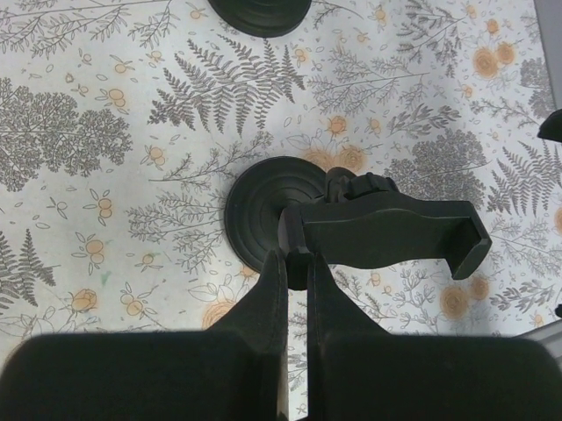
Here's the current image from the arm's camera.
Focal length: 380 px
more distant: point x=334, y=200 or point x=104, y=256:
Point x=104, y=256
point x=284, y=284 observed depth:
10.9 cm
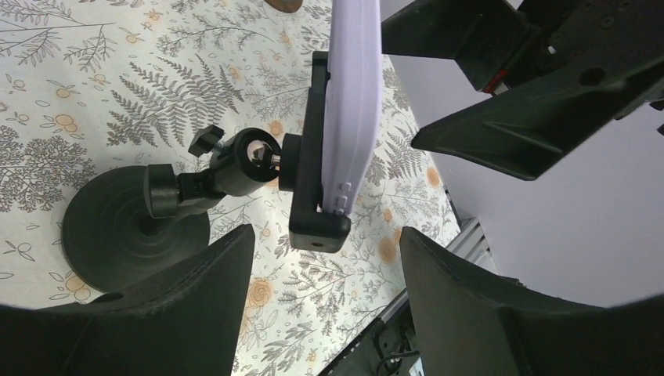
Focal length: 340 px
more distant: point x=633, y=298 or point x=243, y=110:
Point x=633, y=298
point x=295, y=292 observed depth:
38.0 cm
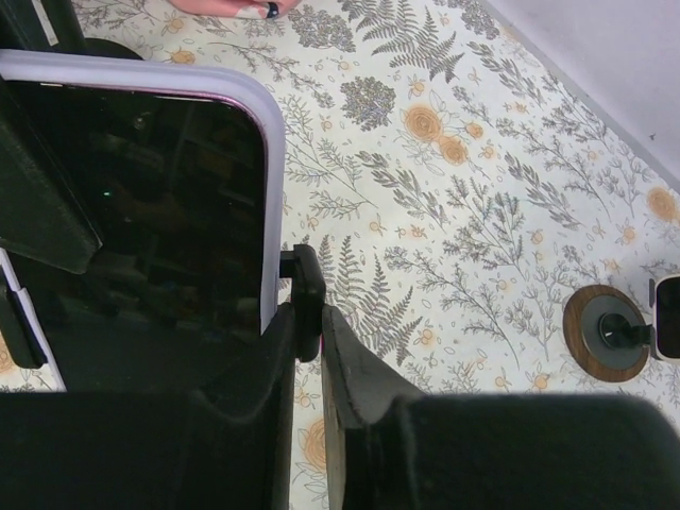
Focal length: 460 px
more distant: point x=592, y=316 or point x=190, y=121:
Point x=592, y=316
point x=290, y=364 observed depth:
9.3 cm
